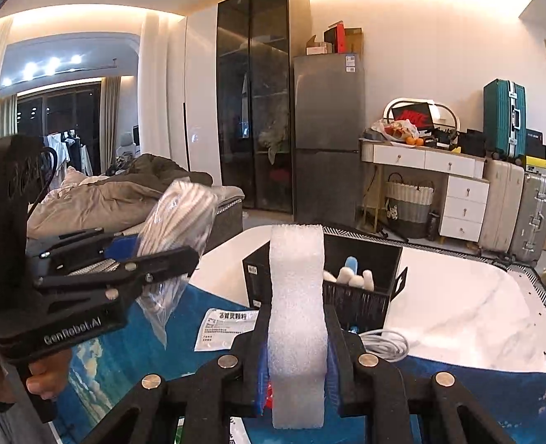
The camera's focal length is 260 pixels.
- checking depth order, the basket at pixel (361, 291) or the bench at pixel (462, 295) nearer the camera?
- The basket
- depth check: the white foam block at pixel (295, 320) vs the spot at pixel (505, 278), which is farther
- The spot at pixel (505, 278)
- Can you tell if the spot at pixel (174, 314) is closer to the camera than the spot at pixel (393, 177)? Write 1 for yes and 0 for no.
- 1
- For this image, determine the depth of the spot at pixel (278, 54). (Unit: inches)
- 69.0 inches
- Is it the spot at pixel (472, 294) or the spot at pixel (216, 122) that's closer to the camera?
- The spot at pixel (472, 294)
